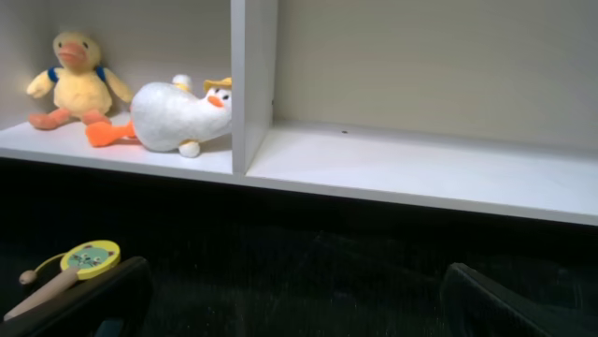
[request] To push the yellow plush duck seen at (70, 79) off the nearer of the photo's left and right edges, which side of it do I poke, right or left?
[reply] Right
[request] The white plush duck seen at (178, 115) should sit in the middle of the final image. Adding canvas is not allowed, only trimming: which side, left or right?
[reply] Right
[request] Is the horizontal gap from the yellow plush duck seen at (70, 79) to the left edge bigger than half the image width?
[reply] No
